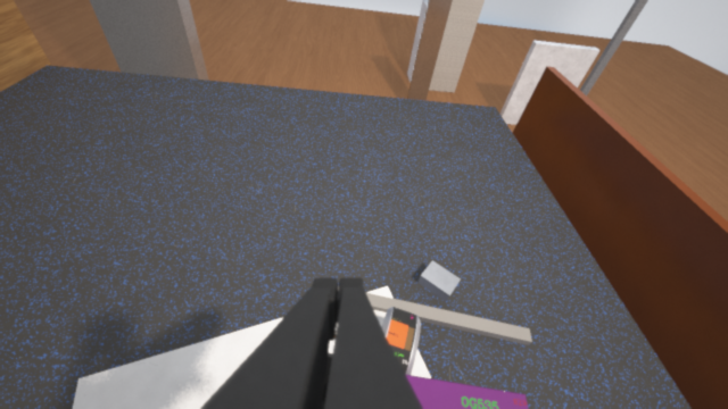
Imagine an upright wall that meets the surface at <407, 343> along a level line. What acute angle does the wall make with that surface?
approx. 83 deg
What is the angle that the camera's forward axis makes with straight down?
approx. 45 deg
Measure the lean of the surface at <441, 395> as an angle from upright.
approx. 90 deg
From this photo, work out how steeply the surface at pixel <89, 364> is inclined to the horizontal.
approx. 0 deg
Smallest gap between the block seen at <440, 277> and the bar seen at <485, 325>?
approx. 17 millimeters
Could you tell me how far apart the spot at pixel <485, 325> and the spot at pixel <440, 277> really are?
approx. 77 millimeters
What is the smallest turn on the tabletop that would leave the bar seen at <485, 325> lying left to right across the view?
approx. 10 deg
